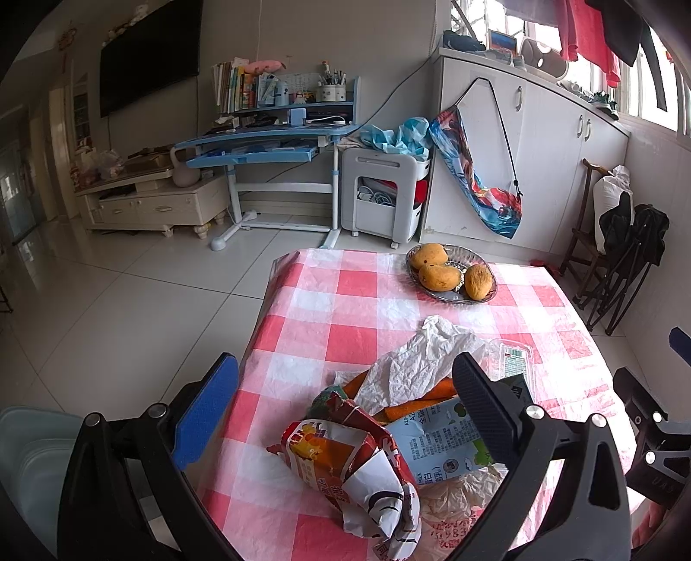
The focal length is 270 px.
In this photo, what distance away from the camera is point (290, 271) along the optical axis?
39.2 centimetres

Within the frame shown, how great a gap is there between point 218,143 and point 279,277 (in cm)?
95.5

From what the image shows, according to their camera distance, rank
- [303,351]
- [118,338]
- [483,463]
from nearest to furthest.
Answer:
[483,463], [303,351], [118,338]

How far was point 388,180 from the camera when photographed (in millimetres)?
1089

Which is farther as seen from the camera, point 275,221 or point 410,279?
point 275,221

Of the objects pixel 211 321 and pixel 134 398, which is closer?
pixel 134 398

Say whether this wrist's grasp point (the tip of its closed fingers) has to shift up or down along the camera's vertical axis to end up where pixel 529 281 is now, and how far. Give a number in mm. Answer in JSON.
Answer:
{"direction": "up", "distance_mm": 34}

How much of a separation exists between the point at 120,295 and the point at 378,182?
1.36m

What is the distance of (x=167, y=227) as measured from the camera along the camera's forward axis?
1351mm

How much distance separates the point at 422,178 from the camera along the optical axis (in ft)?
3.51

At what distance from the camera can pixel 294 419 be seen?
21.9 cm

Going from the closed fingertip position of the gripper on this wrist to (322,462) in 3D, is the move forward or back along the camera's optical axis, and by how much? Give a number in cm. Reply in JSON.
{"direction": "forward", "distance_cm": 2.1}

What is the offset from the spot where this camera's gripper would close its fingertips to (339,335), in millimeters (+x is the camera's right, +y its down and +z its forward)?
(-4, 29, 174)

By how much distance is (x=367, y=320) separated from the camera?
1.069ft

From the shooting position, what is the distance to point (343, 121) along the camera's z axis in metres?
1.07

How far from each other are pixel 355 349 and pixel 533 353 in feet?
0.78

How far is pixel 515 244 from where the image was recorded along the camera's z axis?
1203 millimetres

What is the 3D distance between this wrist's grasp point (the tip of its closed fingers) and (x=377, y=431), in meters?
0.08

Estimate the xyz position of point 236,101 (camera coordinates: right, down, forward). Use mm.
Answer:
(-548, -920, 1058)

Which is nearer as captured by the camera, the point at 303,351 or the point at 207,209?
the point at 303,351

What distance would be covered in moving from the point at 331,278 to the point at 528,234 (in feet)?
4.20

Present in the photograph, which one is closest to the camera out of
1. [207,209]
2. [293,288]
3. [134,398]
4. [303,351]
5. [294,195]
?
[303,351]

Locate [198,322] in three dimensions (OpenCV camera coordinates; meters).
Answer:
(-0.539, 0.153, 0.873)

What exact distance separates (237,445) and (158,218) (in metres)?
1.61

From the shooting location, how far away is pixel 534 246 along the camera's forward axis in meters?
1.18

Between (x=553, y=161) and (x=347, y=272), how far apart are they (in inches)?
49.74

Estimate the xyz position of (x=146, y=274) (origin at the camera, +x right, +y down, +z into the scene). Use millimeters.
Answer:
(-1014, -33, 1097)
